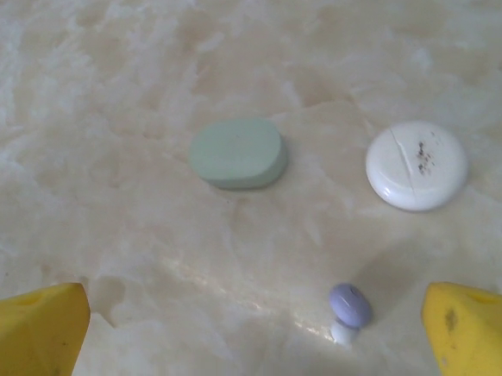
Input: How much higher or lower than the tool line is the round white plastic case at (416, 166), as seen by the wrist camera?
Output: 0.1 cm up
Input: I need the approach-axis distance from the fingertips to the round white plastic case.
Options: 5.4 cm | 8.6 cm | 3.4 cm | 2.1 cm
Output: 8.6 cm
Input: Say whether the round white plastic case is left of the gripper.
Options: No | Yes
Output: No
